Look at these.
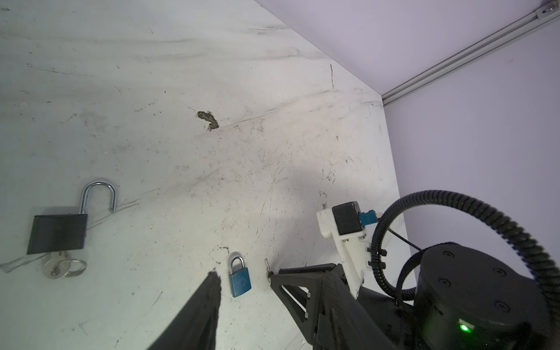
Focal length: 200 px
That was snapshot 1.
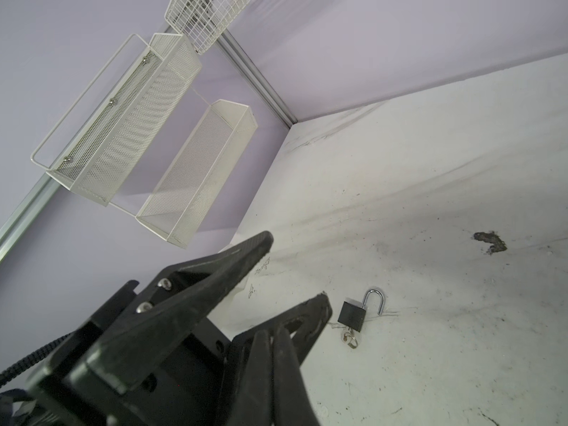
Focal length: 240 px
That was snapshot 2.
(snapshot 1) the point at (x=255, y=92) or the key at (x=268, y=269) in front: the key at (x=268, y=269)
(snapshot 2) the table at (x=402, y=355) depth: 290 mm
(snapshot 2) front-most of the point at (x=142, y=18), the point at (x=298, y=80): the point at (x=142, y=18)
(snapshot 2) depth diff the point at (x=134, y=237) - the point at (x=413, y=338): 250 mm
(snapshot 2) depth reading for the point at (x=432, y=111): 432 mm
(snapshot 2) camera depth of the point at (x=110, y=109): 472 mm
